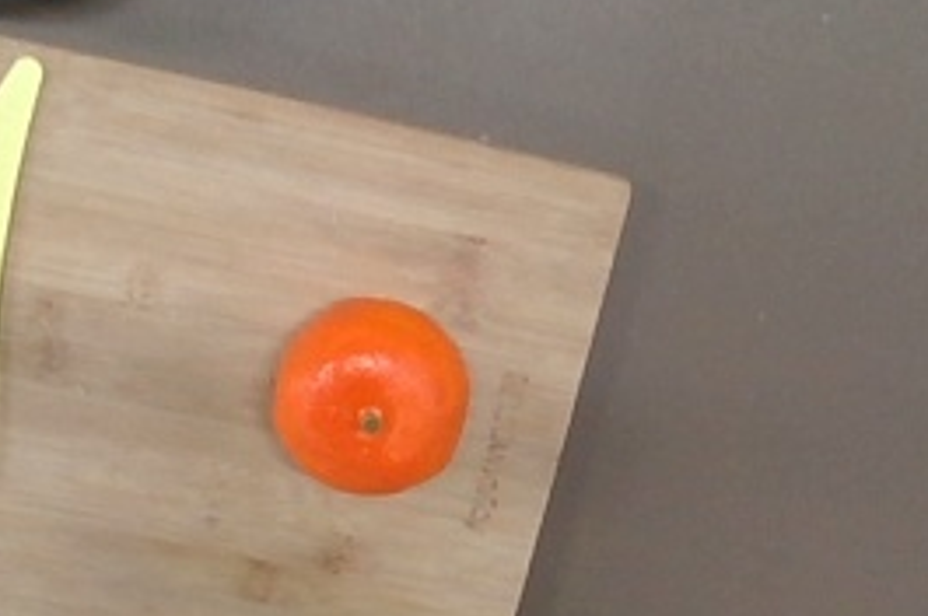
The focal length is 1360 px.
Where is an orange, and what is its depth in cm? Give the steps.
Location: (376, 390)
Edges: (274, 395), (467, 395)
Size in the image = 467 - 274 = 193 px
True size ≈ 7.1 cm
Depth = focal length · true size / size in the image = 1360 · 7.1 / 193 = 50.0 cm
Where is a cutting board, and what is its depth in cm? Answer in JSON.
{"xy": [141, 516], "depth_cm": 56.1}
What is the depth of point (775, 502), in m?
0.576
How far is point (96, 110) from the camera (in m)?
0.514
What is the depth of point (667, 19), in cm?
51.8
